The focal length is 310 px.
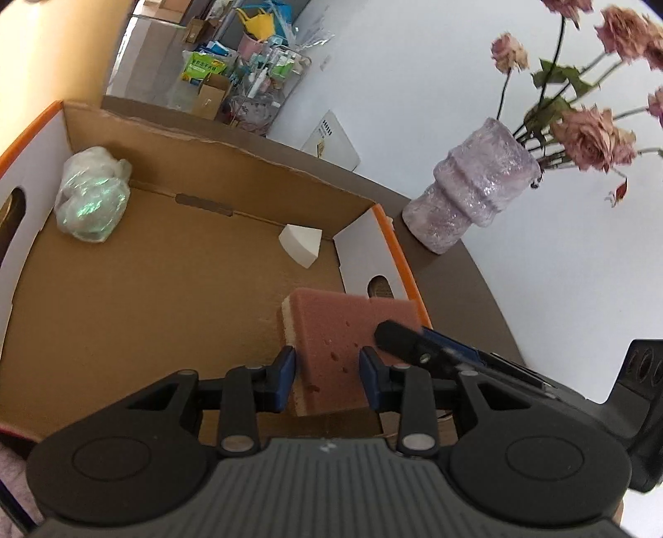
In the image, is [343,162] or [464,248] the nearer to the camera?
[464,248]

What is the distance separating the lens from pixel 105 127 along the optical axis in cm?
17.9

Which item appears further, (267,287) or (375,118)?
(375,118)

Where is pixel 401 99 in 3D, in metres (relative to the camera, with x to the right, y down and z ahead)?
(0.248, -0.612, 0.925)

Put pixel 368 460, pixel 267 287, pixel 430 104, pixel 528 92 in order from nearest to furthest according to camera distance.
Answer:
pixel 368 460 < pixel 267 287 < pixel 528 92 < pixel 430 104

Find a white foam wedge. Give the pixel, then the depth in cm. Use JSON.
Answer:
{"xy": [301, 244], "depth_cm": 29.1}

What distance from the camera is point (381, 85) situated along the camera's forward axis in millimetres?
1019

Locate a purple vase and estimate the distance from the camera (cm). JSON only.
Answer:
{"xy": [468, 195], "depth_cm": 43.1}

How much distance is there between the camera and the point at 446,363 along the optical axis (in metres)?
0.128

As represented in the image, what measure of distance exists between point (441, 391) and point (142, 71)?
9.265 ft

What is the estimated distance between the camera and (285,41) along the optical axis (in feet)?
5.216

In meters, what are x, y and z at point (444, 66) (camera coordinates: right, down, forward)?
(0.367, -0.673, 0.776)

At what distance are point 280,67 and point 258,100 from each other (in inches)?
11.58

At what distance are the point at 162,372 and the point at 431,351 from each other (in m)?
0.157

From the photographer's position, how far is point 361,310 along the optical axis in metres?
0.172

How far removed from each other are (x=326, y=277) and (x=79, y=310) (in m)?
0.228

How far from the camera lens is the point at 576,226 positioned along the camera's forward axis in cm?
46.3

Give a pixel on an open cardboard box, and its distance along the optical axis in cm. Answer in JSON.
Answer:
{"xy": [166, 298], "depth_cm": 19.7}

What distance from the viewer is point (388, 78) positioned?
99.2 centimetres

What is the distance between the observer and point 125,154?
8.03 inches
